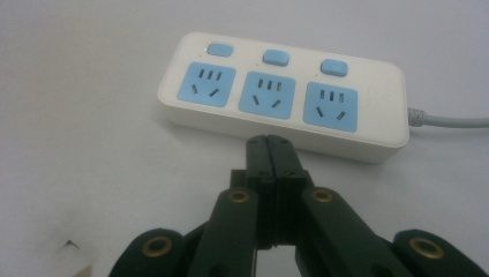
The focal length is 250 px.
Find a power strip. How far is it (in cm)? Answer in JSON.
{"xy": [281, 96], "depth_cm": 16.8}
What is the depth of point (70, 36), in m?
0.232
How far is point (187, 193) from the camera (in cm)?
17.0
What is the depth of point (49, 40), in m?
0.229
